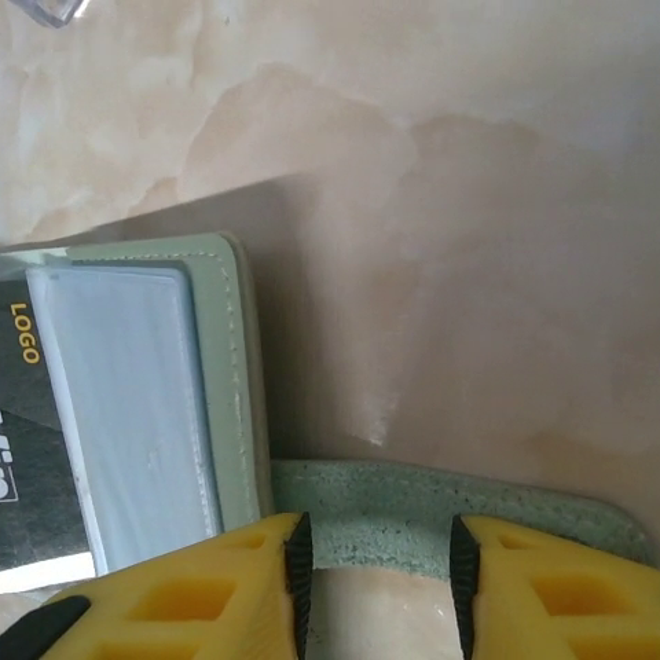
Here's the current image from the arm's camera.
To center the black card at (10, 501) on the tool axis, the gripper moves 10cm to the left and 3cm down.
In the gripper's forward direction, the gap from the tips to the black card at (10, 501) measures 4cm.
